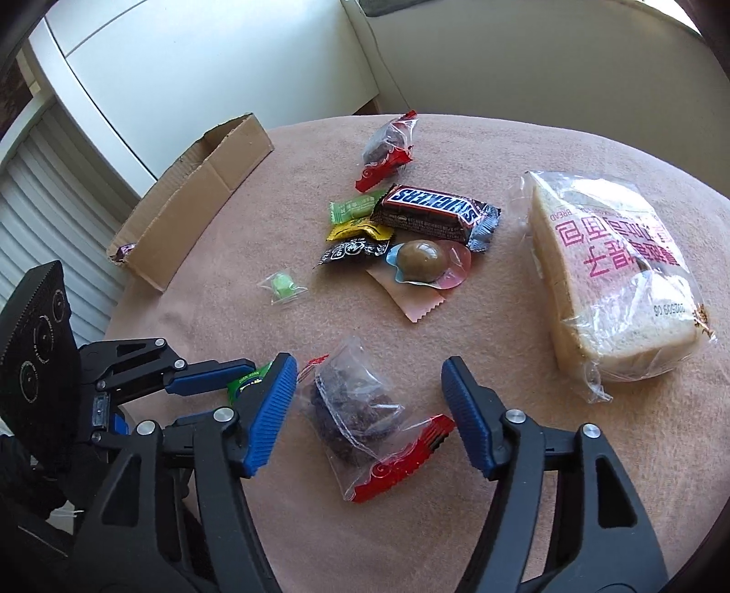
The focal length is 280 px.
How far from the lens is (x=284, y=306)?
0.585 feet

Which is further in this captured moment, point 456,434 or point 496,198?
point 496,198

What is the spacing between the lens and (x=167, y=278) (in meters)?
0.254

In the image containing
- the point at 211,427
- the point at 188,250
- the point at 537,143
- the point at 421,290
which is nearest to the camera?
the point at 211,427

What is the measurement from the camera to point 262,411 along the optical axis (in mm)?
79

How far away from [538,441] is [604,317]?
0.052 meters

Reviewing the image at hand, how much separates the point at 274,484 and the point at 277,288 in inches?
4.70

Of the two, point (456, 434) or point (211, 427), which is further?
point (456, 434)

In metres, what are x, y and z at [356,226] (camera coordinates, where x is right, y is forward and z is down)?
(-0.007, 0.178, -0.040)

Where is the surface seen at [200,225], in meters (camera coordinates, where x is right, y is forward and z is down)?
(-0.194, 0.279, -0.073)

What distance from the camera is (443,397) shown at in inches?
4.60

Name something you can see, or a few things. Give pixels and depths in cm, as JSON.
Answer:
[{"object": "chocolate ball", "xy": [422, 262], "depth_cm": 14.3}, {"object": "small pale green sweet", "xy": [283, 285], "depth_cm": 17.5}, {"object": "cardboard box", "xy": [196, 183], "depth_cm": 25.7}]

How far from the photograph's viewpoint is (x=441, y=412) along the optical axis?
0.114m

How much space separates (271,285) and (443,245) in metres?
0.122

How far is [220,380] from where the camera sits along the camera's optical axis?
5.73 inches

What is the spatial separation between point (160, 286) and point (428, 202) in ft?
0.934

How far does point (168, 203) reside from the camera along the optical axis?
0.760 feet

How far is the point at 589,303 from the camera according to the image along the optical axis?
0.263ft
